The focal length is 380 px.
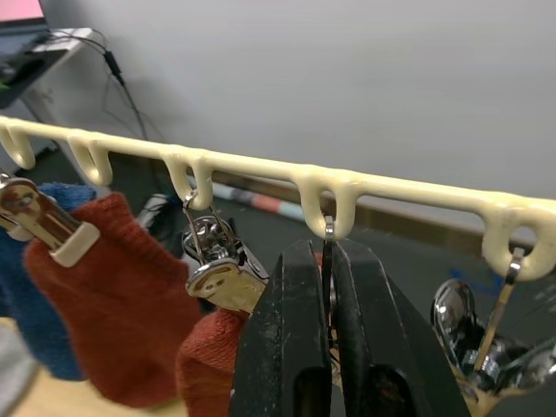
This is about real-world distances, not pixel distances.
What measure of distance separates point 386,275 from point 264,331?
0.094 feet

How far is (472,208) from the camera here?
3.59 inches

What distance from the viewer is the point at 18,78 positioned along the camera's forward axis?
86.8cm

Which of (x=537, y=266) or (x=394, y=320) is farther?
(x=537, y=266)

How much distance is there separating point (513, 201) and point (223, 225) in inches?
3.25

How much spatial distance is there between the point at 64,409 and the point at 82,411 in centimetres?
1.7

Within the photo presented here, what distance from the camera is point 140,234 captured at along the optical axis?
18.2 cm

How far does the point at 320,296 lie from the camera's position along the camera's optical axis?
2.84 inches

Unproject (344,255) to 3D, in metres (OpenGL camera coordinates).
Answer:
(0.016, -0.011, -0.087)

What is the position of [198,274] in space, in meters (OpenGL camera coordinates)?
(-0.025, -0.021, -0.119)

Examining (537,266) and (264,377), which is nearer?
(264,377)

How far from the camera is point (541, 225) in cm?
8.7

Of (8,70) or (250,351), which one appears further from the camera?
(8,70)

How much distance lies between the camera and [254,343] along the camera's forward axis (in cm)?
6.5

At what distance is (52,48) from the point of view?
37.27 inches

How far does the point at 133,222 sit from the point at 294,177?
0.11 meters

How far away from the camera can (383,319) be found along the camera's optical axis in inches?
2.62
